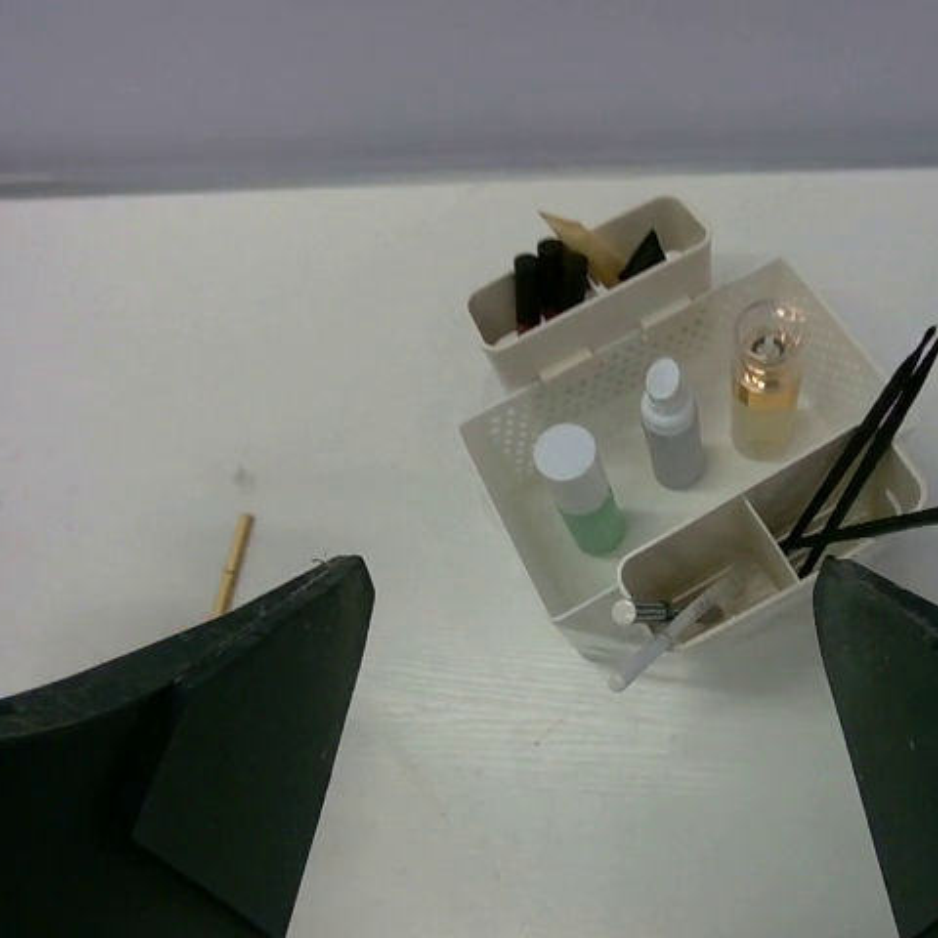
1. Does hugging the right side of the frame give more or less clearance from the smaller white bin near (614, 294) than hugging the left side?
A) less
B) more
A
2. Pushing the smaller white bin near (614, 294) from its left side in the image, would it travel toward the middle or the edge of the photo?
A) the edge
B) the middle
A
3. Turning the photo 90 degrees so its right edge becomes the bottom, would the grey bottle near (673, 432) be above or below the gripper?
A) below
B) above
A
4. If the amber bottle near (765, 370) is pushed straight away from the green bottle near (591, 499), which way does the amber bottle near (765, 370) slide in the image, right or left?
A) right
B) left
A
